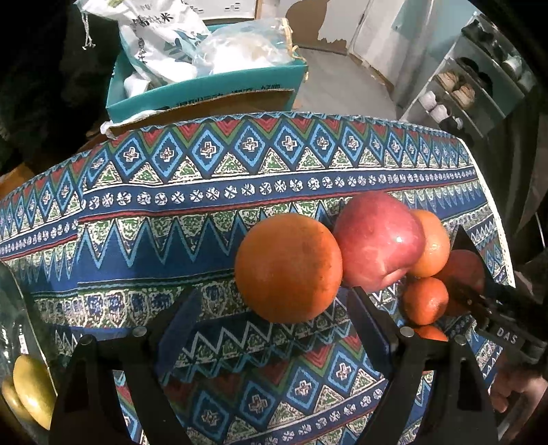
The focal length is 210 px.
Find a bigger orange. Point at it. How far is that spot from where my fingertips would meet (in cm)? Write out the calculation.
Where the fingertips would meet: at (272, 285), depth ≈ 13.1 cm
Bigger orange: at (288, 269), depth ≈ 10.2 cm
Forward = object depth - fingertip depth = 10.2 - 13.1 = -2.9 cm
Right of the fingertips ≈ 0.8 cm
Down from the fingertips ≈ -1.6 cm
Straight-line distance = sqrt(forward^2 + right^2 + down^2) = sqrt((-2.9)^2 + 0.8^2 + (-1.6)^2) = 3.4 cm
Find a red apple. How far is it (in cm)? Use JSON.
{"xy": [379, 237], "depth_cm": 11.1}
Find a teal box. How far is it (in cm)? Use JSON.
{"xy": [288, 76], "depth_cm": 29.4}
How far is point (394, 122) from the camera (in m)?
0.223
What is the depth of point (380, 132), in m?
0.209
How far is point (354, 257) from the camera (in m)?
0.119
